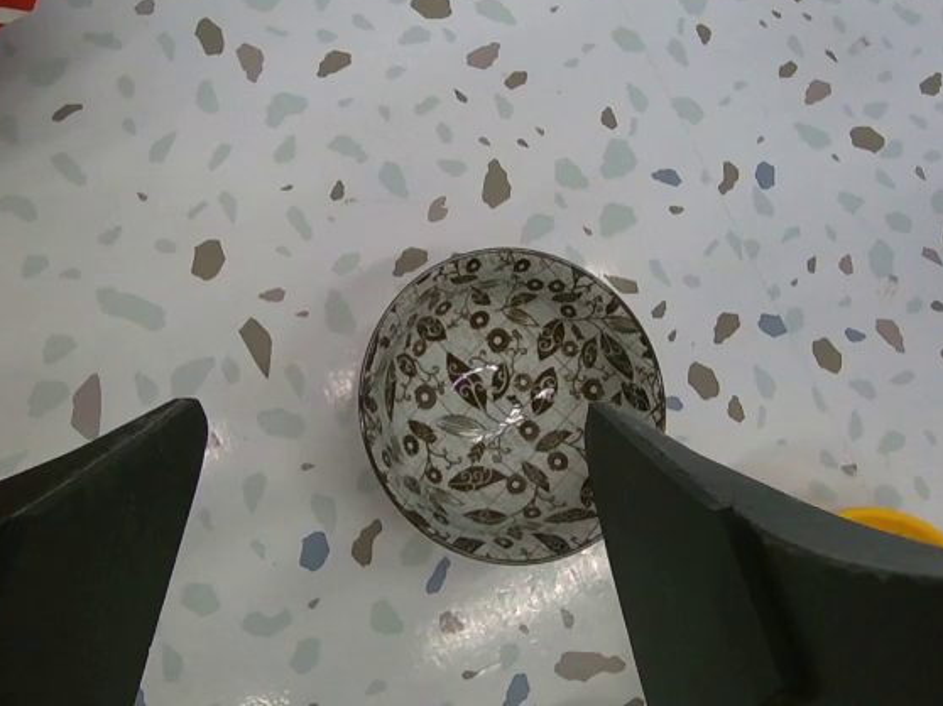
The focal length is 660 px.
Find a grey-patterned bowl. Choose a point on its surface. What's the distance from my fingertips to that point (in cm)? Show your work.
Where the fingertips would meet: pixel (393, 415), depth ≈ 14.8 cm
Grey-patterned bowl: pixel (492, 352), depth ≈ 29.4 cm
Forward = object depth - fingertip depth = 29.4 - 14.8 = 14.6 cm
Right of the fingertips ≈ 3.6 cm
Down from the fingertips ≈ -0.4 cm
Straight-line distance = sqrt(forward^2 + right^2 + down^2) = sqrt(14.6^2 + 3.6^2 + (-0.4)^2) = 15.0 cm
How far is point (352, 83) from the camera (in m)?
0.324
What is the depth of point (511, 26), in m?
0.345
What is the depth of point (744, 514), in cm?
8.3
